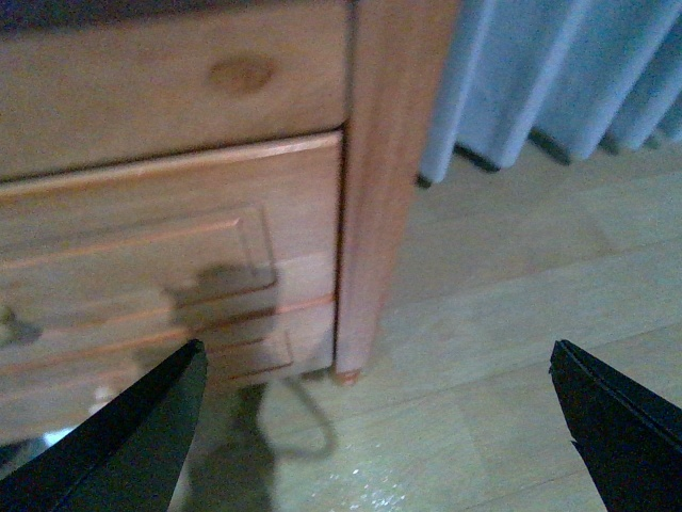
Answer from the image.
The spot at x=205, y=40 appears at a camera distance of 136 millimetres.
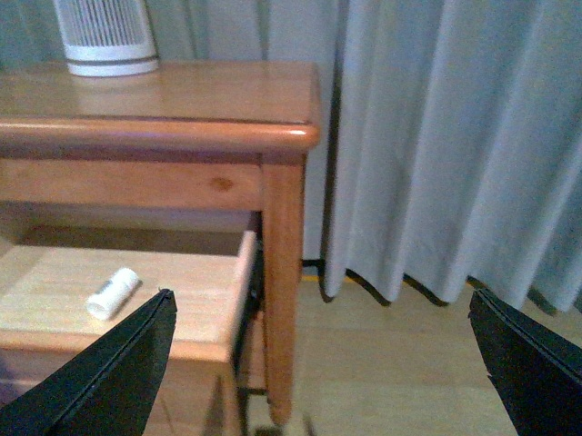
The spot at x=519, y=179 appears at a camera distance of 705 millimetres.
